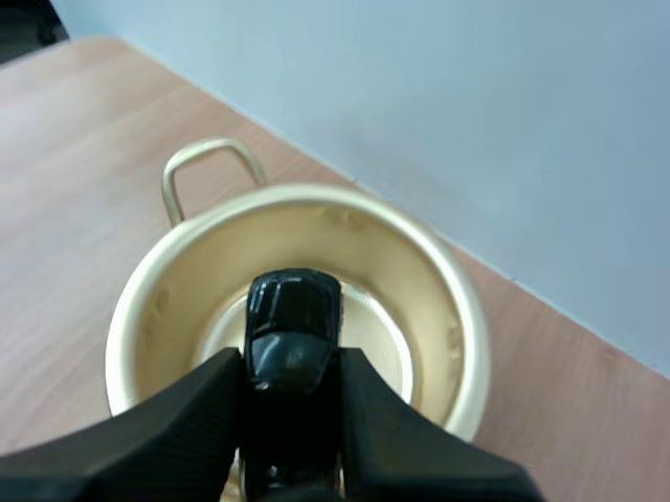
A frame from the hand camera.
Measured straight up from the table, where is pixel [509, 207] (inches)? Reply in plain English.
It's 2.2 inches up.

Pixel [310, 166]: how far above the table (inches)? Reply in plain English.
Its height is 0.0 inches.

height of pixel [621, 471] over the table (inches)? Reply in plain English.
Its height is 0.0 inches.

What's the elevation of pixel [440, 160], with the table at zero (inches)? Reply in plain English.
It's 2.5 inches up.

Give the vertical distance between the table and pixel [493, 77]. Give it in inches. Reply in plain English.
Its height is 5.0 inches.

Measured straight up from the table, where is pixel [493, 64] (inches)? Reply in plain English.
Its height is 5.2 inches.

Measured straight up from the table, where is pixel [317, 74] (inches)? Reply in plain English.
Its height is 3.1 inches.

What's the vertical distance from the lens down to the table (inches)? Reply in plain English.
The camera is at 9.2 inches.

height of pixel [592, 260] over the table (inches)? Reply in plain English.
Its height is 2.1 inches.

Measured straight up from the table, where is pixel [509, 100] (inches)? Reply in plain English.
It's 4.7 inches up.

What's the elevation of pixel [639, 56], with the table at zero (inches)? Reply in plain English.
Its height is 6.2 inches.

